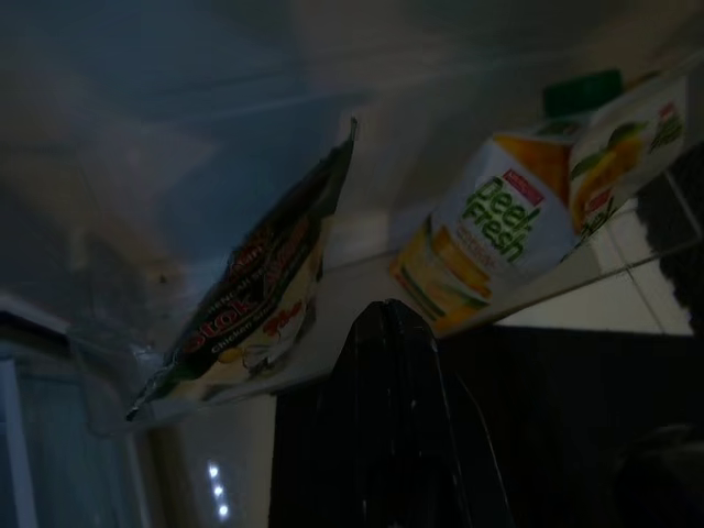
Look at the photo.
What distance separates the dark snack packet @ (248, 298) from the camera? Approximately 21.0 cm.
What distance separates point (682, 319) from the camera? Approximately 79.9 cm.
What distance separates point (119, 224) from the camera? Approximately 24.3 cm.
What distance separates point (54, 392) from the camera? Approximately 39.4 cm.
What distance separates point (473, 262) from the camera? Approximately 23.6 cm.
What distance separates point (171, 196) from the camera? Approximately 23.2 cm.
